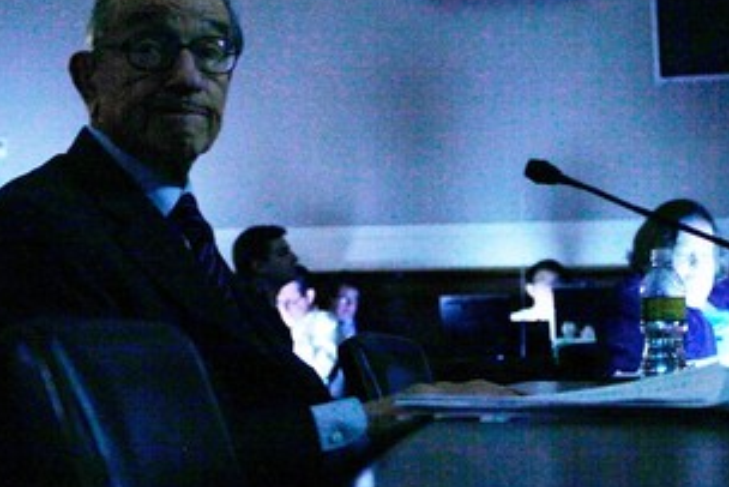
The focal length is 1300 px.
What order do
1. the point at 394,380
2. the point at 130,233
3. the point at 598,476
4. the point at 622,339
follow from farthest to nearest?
1. the point at 622,339
2. the point at 394,380
3. the point at 130,233
4. the point at 598,476

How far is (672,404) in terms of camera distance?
1517mm

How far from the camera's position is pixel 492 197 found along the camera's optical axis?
5.71 metres

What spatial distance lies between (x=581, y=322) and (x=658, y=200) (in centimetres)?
226

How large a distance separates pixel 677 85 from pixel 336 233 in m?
1.56

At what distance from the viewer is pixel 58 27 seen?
6.03 metres

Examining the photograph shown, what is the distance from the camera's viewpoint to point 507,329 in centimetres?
539

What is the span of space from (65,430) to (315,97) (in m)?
5.18

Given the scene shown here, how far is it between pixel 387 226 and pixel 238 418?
4376 mm

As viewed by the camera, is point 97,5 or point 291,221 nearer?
point 97,5

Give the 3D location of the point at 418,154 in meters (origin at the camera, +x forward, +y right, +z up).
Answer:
(5.76, 0.23, 0.39)

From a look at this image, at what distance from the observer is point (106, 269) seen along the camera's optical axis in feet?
5.30

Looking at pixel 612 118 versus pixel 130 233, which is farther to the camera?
pixel 612 118

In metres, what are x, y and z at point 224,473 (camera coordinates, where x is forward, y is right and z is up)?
(0.97, -0.11, -0.17)

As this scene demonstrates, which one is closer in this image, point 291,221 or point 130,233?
point 130,233

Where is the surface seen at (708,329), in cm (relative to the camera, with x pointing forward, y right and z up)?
(305, 78, -20)

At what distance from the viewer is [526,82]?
18.8ft

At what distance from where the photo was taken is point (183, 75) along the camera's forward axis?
2.03 meters

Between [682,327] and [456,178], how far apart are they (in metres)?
3.16

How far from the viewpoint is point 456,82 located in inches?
227

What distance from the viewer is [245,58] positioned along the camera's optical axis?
588 cm

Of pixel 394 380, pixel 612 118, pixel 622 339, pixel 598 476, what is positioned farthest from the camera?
pixel 612 118

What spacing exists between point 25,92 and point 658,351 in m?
4.14
